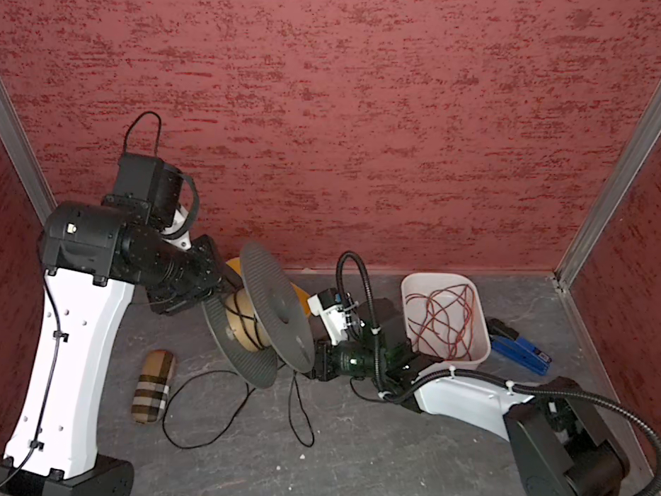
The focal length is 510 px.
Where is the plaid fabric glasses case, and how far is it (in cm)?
(157, 368), 101.8 cm
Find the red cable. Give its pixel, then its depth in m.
(451, 307), 1.164 m
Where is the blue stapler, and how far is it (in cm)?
(517, 349), 106.1 cm
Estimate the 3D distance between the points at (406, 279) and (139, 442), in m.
0.651
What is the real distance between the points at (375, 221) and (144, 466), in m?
0.700
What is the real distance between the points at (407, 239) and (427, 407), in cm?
58.5
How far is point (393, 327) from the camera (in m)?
0.734
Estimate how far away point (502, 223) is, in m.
1.157
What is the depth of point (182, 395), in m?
1.029
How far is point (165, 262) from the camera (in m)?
0.551
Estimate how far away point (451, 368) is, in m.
0.658
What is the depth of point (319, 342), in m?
0.825
